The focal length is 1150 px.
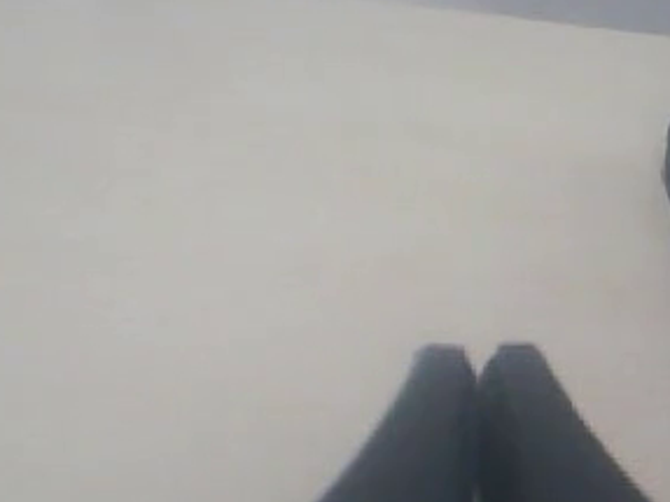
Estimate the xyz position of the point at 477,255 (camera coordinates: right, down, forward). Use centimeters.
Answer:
(5.9, 0.2, 47.4)

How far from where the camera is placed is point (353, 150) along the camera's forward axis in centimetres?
53.2

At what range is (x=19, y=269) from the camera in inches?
17.43

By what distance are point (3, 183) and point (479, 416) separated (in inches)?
16.43

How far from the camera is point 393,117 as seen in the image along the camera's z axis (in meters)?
0.562

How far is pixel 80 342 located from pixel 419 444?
13.14 inches

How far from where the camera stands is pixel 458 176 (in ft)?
1.716

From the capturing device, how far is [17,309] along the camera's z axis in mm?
425

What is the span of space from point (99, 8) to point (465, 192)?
0.240 metres

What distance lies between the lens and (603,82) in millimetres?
616

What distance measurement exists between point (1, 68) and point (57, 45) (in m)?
0.035

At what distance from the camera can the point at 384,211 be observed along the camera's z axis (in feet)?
1.620

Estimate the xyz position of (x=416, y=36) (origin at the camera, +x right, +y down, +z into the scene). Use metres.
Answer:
(0.045, -0.121, 0.639)

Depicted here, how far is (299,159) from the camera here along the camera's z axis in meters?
0.522

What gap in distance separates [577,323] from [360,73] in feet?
0.686

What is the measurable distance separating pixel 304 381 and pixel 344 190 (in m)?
0.123

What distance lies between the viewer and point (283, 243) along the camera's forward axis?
1.538 feet

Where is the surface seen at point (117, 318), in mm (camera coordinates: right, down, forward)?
(-75, 23, 424)
